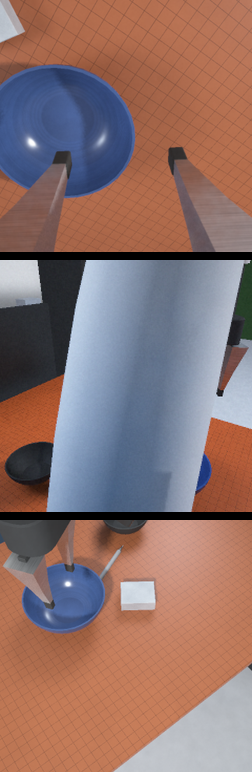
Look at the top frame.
From the camera, how far is the bowl @ (x=59, y=123)? No need to be exact. Spell it out. Answer: thirty-five centimetres
Estimate how far from the lens point (x=130, y=181) is. No need to be exact. Spell it out. Answer: forty centimetres
Check whether the distance from the camera to point (x=134, y=111) is below 20 centimetres. Answer: no
